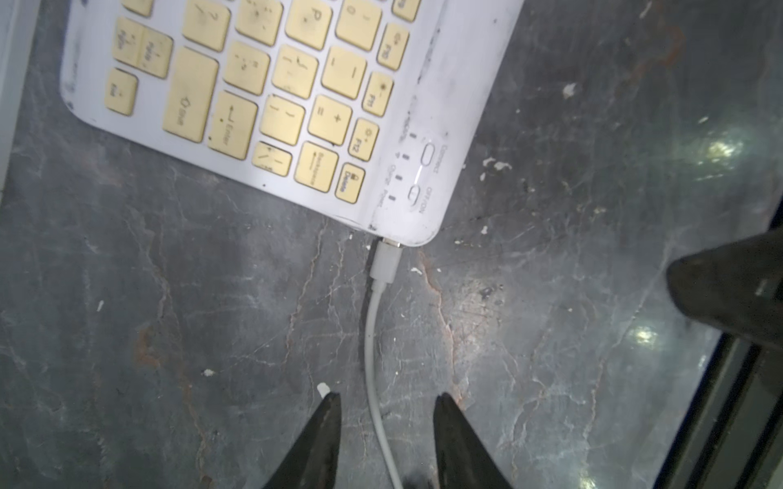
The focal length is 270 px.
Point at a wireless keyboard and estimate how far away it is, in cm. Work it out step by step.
Position in the image: (324, 100)
Edges: (88, 122), (477, 122)
Size in the image = 477 − 88 = 389 px
Physical size ≈ 14.9 cm
Distance = focal length × physical size ÷ size in the image = 270 × 14.9 ÷ 389 = 10.3 cm
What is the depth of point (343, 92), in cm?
10.5
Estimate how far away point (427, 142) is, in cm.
10.8
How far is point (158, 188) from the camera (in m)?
0.11
